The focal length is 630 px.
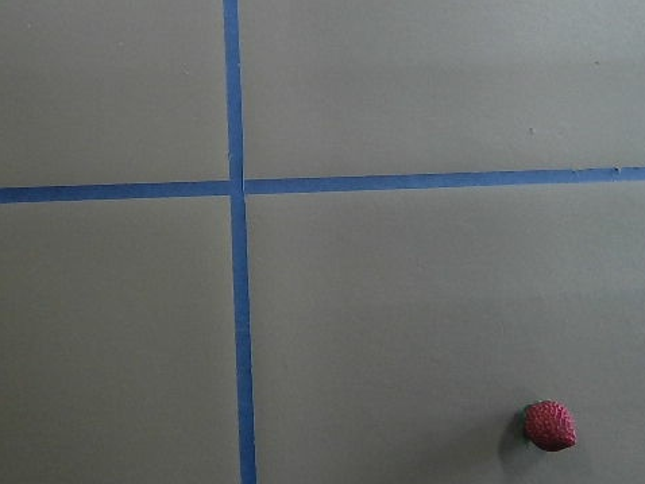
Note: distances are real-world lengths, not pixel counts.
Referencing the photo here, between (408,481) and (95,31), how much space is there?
360mm

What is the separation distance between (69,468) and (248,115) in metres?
0.251

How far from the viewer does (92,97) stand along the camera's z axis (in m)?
0.405

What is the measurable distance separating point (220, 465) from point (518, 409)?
19.8 cm

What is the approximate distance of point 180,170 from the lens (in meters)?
0.409

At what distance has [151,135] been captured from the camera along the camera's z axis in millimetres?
408

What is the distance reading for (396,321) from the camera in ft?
1.374

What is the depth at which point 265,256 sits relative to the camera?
411mm

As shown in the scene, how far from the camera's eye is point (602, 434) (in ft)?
1.409

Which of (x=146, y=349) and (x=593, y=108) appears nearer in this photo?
(x=146, y=349)

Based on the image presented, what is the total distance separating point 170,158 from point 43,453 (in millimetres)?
201

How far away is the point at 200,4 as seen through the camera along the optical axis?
41.7cm

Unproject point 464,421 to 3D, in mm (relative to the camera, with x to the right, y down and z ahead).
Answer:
(93, 117, 419)

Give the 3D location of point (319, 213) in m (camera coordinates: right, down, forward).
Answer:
(-0.002, -0.019, 0.418)

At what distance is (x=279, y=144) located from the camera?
1.370ft

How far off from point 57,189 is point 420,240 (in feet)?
0.790

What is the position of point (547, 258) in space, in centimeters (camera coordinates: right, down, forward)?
(15.3, 1.1, 43.4)

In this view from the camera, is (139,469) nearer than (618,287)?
Yes

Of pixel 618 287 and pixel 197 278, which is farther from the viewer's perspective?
pixel 618 287

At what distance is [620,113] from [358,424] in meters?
0.282

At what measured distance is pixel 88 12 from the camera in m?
0.408
